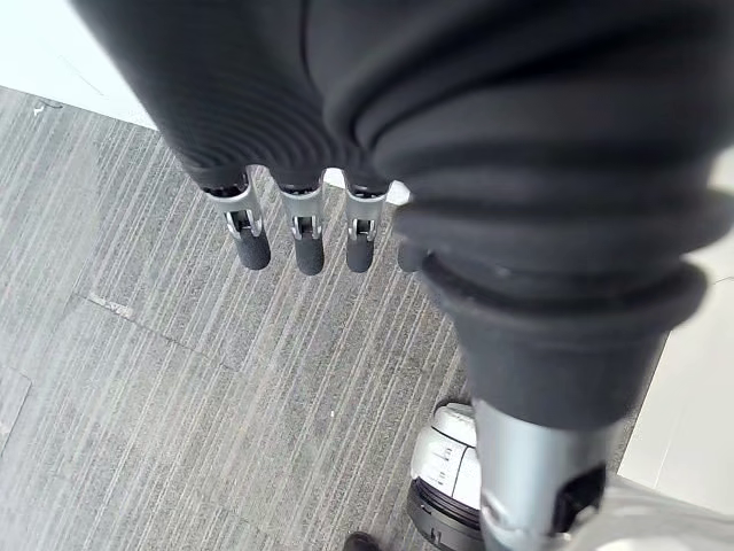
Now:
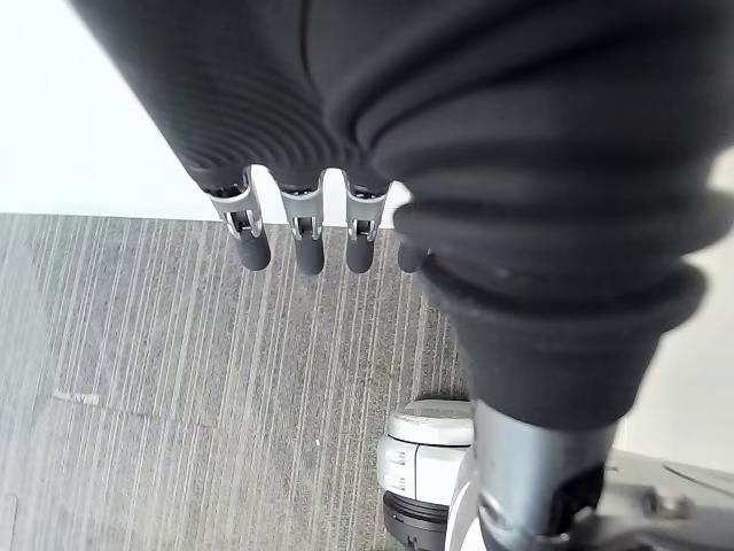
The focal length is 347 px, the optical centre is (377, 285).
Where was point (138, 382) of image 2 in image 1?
[173, 308]
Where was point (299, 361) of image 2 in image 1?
[335, 331]
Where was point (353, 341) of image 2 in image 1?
[393, 327]
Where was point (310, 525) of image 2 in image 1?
[304, 488]
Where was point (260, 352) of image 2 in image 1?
[299, 313]
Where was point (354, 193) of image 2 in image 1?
on the gripper
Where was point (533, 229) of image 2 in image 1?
on the gripper
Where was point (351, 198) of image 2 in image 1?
on the gripper
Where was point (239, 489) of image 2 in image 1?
[245, 435]
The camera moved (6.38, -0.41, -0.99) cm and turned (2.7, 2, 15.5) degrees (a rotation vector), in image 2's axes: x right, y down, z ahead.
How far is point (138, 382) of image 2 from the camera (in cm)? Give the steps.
Same point in image 1: (173, 308)
Lens distortion: small
Without the rotation = (173, 308) rotated by (-2.7, -2, -15.5) degrees = (171, 382)
Shift in x = 171 - 138 = 33 px
Pixels from centre = 171 - 377 = -206 px
Depth = (focal length * move right - pixels from centre * move ahead) / shift = (347 * 6.38 - (-206) * (-0.99)) / 33 = (2213.86 - 203.94) / 33 = 2009.92 / 33 = 60.9 cm
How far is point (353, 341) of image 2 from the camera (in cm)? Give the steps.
Same point in image 1: (393, 327)
Lens distortion: small
Without the rotation = (393, 327) rotated by (-2.7, -2, -15.5) degrees = (394, 339)
Shift in x = 394 - 353 = 41 px
Pixels from centre = 394 - 377 = 17 px
Depth = (focal length * move right - pixels from centre * move ahead) / shift = (347 * 6.38 - 17 * (-0.99)) / 41 = (2213.86 - (-16.83)) / 41 = 2230.69 / 41 = 54.4 cm
